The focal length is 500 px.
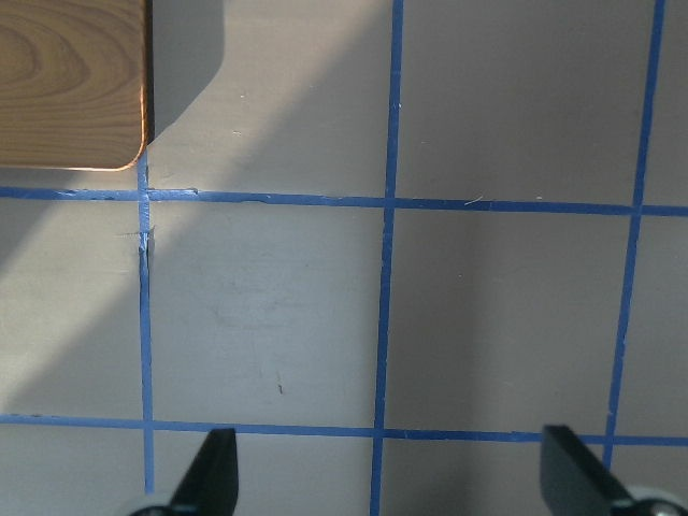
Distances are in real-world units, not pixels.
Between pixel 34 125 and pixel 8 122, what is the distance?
2.6 cm

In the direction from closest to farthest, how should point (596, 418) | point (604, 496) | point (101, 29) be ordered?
point (604, 496) → point (101, 29) → point (596, 418)

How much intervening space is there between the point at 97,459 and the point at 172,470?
0.263 feet

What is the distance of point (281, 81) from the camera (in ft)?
1.541

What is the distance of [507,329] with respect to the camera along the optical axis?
0.501 meters

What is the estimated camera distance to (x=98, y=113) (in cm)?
46.9

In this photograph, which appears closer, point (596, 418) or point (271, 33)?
point (271, 33)

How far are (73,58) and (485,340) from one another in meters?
0.481

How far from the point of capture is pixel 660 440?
1.695 feet

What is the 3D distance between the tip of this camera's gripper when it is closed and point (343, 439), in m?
0.382

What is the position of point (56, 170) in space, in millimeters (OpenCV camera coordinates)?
(-284, -84, 482)

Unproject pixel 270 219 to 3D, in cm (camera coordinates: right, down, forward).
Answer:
(-7.7, -3.7, 48.8)

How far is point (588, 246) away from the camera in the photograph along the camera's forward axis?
48.9 centimetres

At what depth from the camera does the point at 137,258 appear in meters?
0.494

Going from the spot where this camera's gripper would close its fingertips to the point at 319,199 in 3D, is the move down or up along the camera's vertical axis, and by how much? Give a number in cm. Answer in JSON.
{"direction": "up", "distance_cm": 11.5}

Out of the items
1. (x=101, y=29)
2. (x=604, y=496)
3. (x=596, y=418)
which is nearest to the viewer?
(x=604, y=496)

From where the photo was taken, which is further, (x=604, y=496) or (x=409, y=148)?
(x=409, y=148)

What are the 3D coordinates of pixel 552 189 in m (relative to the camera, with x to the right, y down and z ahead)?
(0.197, -0.065, 0.482)

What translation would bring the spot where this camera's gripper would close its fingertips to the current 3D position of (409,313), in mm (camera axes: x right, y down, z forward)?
(49, -2, 339)

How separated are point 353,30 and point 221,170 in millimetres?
180

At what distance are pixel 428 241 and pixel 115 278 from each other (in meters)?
0.314

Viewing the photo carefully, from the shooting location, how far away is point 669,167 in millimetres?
478

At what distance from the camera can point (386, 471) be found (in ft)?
1.716

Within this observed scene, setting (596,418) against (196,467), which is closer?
(196,467)

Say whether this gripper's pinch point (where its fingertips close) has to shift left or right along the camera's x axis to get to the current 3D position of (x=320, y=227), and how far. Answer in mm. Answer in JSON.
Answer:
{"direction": "left", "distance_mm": 39}

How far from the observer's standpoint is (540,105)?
0.471 meters

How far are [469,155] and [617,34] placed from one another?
17.5cm
